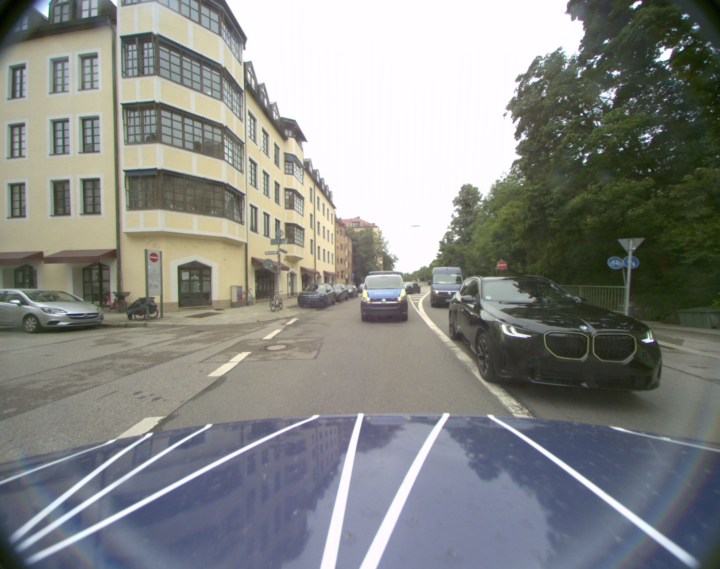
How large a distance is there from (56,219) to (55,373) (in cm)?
1389

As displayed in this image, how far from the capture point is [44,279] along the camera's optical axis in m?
13.3

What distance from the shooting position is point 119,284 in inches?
502

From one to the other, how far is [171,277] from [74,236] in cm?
568

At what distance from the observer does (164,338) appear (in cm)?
812

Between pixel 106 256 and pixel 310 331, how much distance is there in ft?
38.1

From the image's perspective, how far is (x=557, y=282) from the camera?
21703 millimetres

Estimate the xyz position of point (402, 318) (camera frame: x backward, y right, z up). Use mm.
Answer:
(-9729, 1568, -1197)

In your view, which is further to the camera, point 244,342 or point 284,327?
point 284,327

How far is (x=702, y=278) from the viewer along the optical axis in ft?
37.3

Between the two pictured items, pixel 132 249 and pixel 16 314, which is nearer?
pixel 16 314

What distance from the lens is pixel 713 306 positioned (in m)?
10.4

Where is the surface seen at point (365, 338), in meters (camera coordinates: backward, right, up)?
(-7.84, 0.12, -1.58)

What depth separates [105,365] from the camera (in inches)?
212

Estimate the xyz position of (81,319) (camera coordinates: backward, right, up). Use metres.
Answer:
(-8.71, -9.64, -1.12)

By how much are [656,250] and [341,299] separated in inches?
762

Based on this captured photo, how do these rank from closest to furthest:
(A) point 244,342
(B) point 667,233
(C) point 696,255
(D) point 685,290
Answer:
(A) point 244,342
(C) point 696,255
(B) point 667,233
(D) point 685,290

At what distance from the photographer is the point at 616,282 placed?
1530 cm

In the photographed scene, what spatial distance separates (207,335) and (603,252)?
19058 millimetres

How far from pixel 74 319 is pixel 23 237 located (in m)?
10.2

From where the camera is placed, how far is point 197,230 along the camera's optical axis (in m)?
13.1

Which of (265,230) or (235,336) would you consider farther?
(265,230)

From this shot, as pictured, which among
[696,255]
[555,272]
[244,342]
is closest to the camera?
[244,342]
